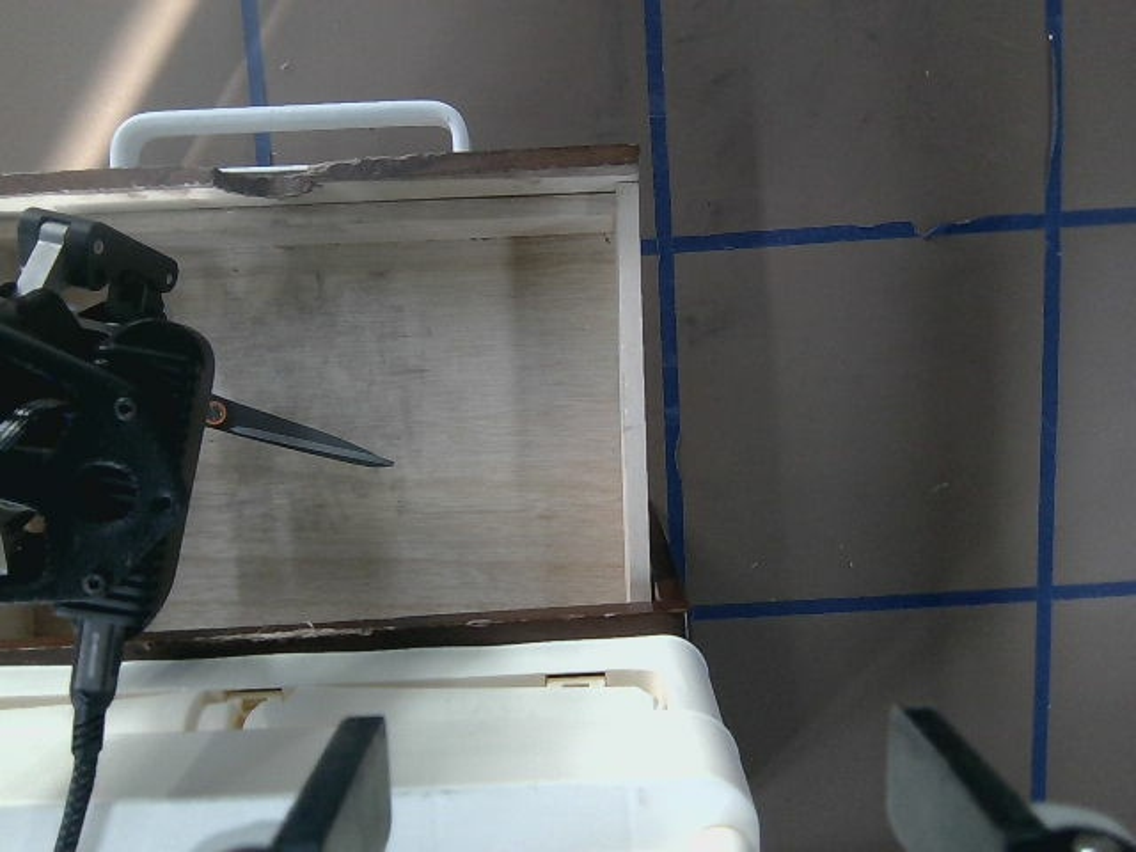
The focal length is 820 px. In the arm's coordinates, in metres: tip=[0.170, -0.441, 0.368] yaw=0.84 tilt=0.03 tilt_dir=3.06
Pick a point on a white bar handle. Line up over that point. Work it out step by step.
White bar handle: pixel (139, 128)
Spot straight below the gripper: (609, 506)
Offset right in the image ≈ -0.208 m
Offset up in the image ≈ 0.179 m
Image right, in the arm's axes = (cos(yaw), sin(yaw)) = (cos(0.84), sin(0.84)) = (0.667, 0.745)
Image up, in the arm's axes = (-sin(yaw), cos(yaw)) = (-0.745, 0.667)
Move = offset right · image right + offset up · image up = -0.208 · (0.667, 0.745) + 0.179 · (-0.745, 0.667) = (-0.272, -0.036) m
New position = tip + move = (0.170, -0.441) + (-0.272, -0.036) = (-0.102, -0.477) m
Distance to move = √((-0.272)² + (-0.036)²) = 0.274 m
Already lined up (within 0.02 m)? 0.274 ≥ 0.02, so no
